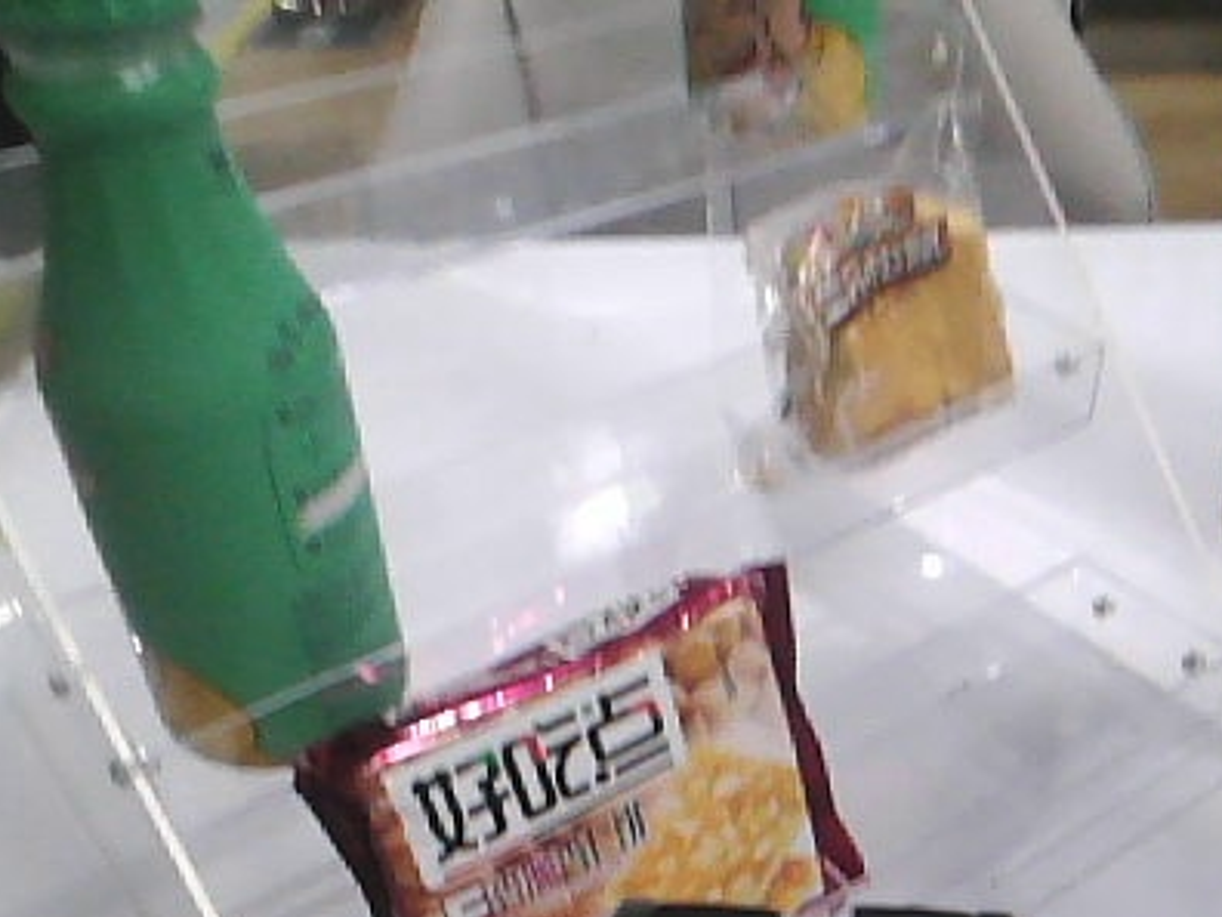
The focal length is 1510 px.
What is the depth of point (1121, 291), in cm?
83.0
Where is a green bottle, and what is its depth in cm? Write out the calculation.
Pixel: (192, 384)
Opposite edges: (51, 407), (329, 315)
Size in the image = sqrt((329 - 51)^2 + (407 - 315)^2) = 293 px
True size ≈ 6.2 cm
Depth = focal length * true size / size in the image = 1510 * 6.2 / 293 = 32.0 cm
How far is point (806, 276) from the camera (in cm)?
46.4
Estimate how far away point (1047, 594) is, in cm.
62.0
